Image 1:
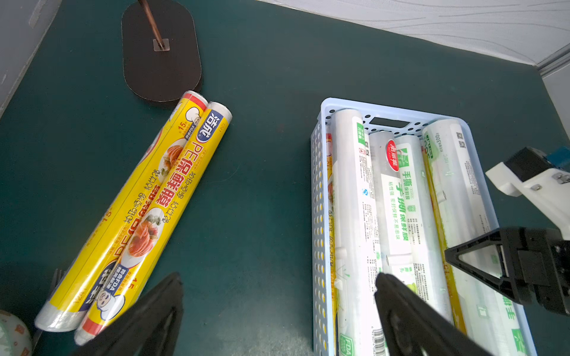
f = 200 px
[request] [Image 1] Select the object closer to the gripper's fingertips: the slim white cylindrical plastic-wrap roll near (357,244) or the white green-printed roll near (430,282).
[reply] slim white cylindrical plastic-wrap roll
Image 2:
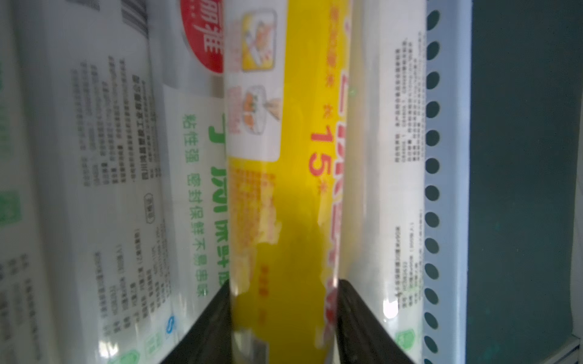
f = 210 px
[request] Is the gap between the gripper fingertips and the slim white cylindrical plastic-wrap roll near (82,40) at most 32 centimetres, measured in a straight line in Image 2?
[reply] yes
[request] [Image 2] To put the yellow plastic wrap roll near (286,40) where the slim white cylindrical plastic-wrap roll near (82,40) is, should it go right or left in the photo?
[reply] left
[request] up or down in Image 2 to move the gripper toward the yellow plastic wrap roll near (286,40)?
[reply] up
